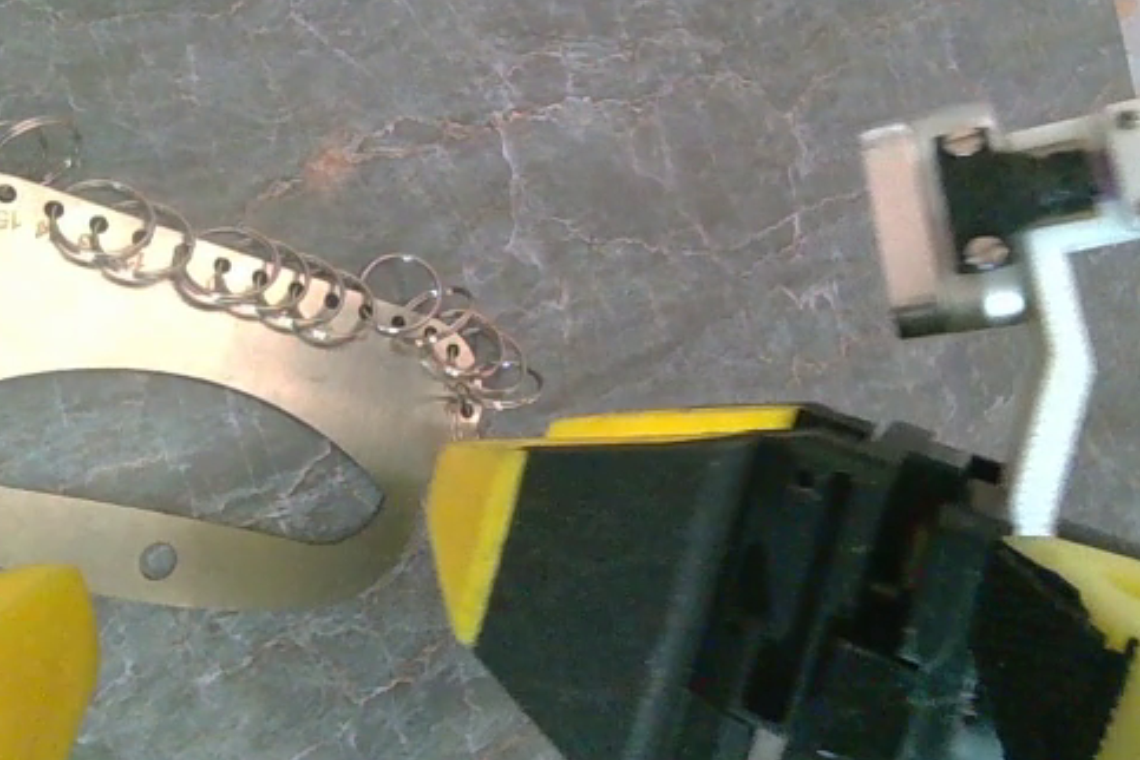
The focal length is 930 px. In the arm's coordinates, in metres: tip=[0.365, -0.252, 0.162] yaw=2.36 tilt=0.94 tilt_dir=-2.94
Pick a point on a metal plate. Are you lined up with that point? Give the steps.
Metal plate: at (36, 312)
Where the gripper would land if it went straight down: (143, 553)
Error right in the image ≈ -0.029 m
Error up in the image ≈ 0.052 m
Image right, in the arm's axes = (cos(yaw), sin(yaw)) = (cos(2.36), sin(2.36)) = (-0.710, 0.704)
Image up, in the arm's axes = (-sin(yaw), cos(yaw)) = (-0.704, -0.710)
Move = error right × image right + error up × image up = -0.029 × (-0.710, 0.704) + 0.052 × (-0.704, -0.710) = (-0.016, -0.057) m
New position = tip + move = (0.365, -0.252) + (-0.016, -0.057) = (0.349, -0.309) m
Length of the move = √((-0.016)² + (-0.057)²) = 0.059 m
Lined up (within 0.02 m)? 0.059 ≥ 0.02, so no
